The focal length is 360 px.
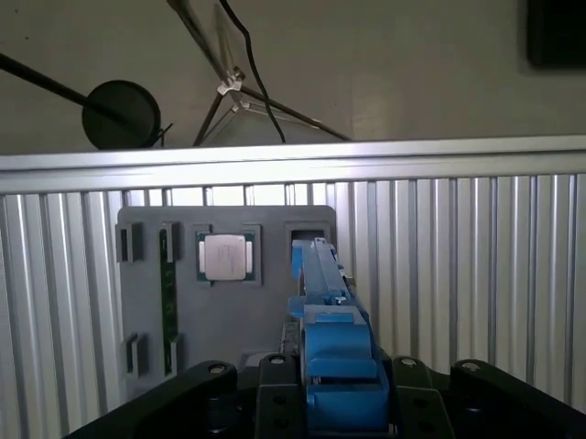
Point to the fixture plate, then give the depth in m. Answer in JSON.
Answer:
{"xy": [266, 320], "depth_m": 0.346}

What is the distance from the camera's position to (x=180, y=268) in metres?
0.345

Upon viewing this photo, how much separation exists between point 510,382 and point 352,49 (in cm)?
119.4

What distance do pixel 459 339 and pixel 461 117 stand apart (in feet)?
3.176

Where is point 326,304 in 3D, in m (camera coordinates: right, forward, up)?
(0.013, 0.141, -0.031)

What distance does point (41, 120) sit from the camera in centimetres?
110.1

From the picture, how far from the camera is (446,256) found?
365 millimetres

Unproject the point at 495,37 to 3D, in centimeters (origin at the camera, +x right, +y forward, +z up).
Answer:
(64.9, 114.4, 60.0)

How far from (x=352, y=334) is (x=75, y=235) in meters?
0.329

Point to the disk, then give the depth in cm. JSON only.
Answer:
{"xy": [331, 343], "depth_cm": 11.0}

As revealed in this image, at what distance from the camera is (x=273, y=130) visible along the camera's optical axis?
1088 millimetres

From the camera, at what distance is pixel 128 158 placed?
1.140 feet

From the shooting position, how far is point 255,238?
0.342 metres

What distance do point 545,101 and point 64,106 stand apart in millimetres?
1506

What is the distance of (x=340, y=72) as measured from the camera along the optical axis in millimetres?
1128

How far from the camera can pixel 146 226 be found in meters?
0.341

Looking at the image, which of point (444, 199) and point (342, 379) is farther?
point (444, 199)

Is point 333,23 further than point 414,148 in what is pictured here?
Yes

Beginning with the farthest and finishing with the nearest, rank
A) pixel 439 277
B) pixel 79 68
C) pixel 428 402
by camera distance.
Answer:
pixel 79 68 → pixel 439 277 → pixel 428 402
